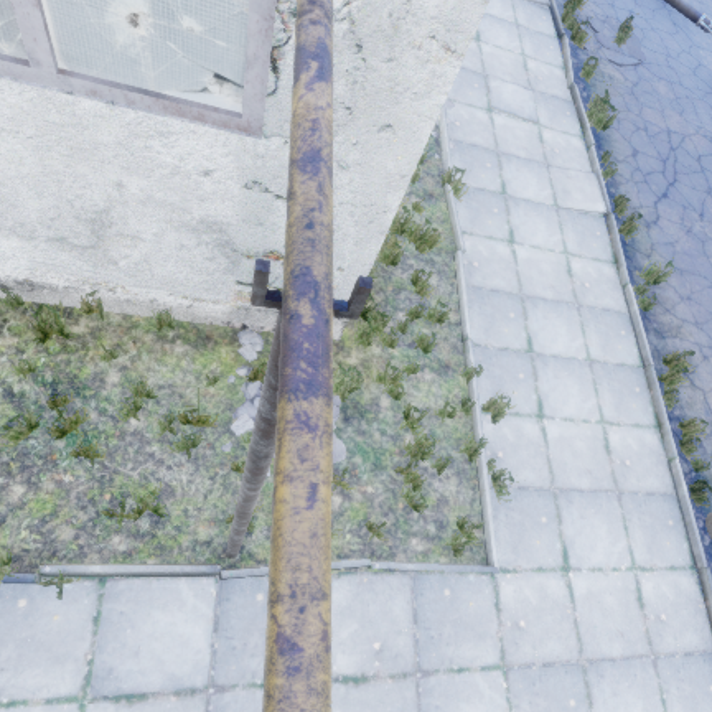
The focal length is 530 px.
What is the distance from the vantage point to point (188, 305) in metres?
6.06

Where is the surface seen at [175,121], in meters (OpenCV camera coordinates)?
(-1.26, -1.64, 4.07)

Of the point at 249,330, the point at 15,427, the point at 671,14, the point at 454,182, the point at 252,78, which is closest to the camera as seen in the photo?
the point at 252,78

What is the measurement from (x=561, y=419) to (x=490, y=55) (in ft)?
25.2

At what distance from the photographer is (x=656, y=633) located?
5.84 metres

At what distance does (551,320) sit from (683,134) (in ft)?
22.9

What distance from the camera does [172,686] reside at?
4548mm

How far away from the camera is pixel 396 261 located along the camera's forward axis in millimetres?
7456

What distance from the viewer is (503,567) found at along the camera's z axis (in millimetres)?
5793

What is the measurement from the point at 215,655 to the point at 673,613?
5440 millimetres

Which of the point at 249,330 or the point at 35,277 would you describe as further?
the point at 249,330

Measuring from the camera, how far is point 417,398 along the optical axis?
661 centimetres

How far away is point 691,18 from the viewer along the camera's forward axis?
553 inches

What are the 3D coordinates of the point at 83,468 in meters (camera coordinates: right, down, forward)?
(-2.63, 1.13, 5.29)

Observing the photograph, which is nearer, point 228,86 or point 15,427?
point 228,86

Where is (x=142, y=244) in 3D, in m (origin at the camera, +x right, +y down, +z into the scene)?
(-1.95, -1.00, 5.20)

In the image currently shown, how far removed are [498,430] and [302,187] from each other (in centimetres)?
573

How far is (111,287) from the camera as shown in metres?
5.78

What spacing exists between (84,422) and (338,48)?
13.7ft

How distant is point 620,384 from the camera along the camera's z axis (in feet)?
24.9

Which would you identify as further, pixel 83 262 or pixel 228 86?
pixel 83 262

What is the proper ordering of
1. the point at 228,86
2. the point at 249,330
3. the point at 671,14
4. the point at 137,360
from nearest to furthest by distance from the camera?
the point at 228,86, the point at 137,360, the point at 249,330, the point at 671,14

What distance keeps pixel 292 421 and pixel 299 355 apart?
0.16 m
